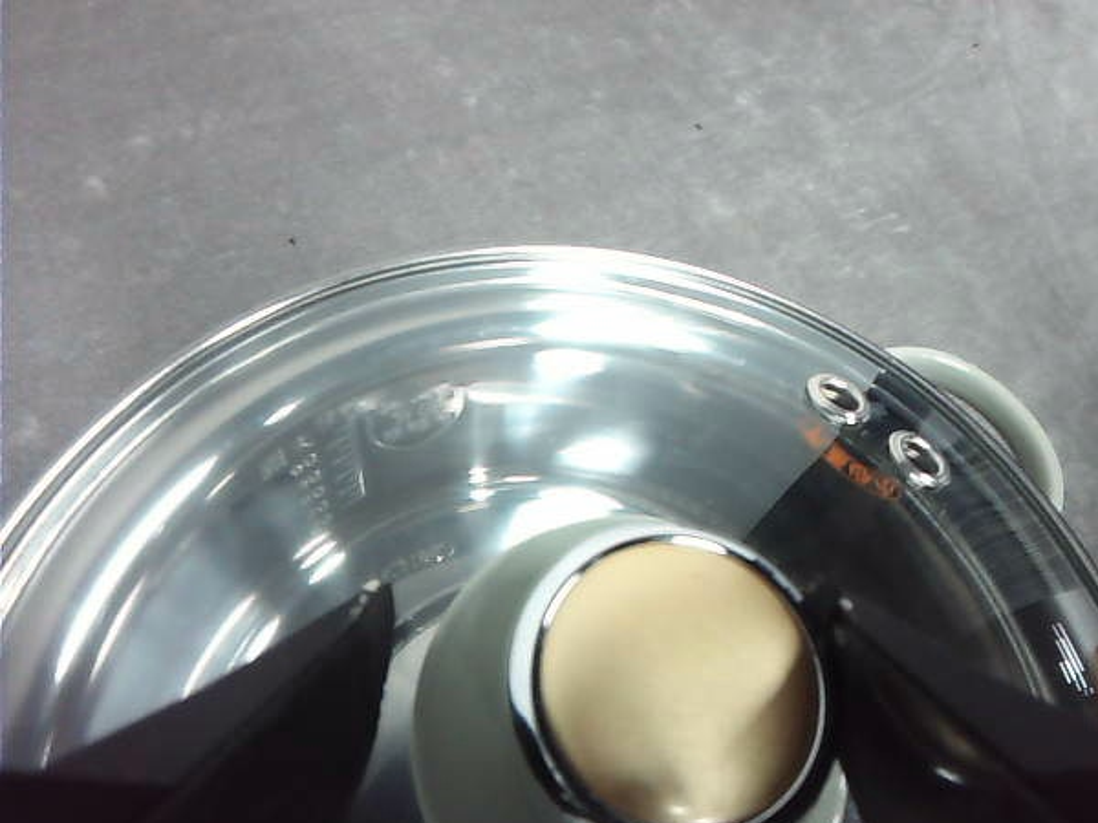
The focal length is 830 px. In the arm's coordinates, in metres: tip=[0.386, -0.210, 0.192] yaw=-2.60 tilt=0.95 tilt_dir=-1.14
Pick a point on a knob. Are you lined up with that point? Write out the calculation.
Knob: at (668, 705)
Where the gripper would land if it went straight down: (598, 607)
Gap right in the image ~ 0.007 m
Gap up in the image ~ -0.019 m
Image right, in the arm's axes = (cos(yaw), sin(yaw)) = (cos(-2.60), sin(-2.60)) = (-0.857, -0.516)
Image up, in the arm's axes = (-sin(yaw), cos(yaw)) = (0.516, -0.857)
Move = gap right * image right + gap up * image up = 0.007 * (-0.857, -0.516) + (-0.019) * (0.516, -0.857) = (-0.016, 0.013) m
Target = tip + move = (0.386, -0.210) + (-0.016, 0.013) = (0.370, -0.197) m
Length of the move = sqrt((-0.016)**2 + 0.013**2) = 0.021 m
Lined up (within 0.02 m)? 0.021 >= 0.02, so no
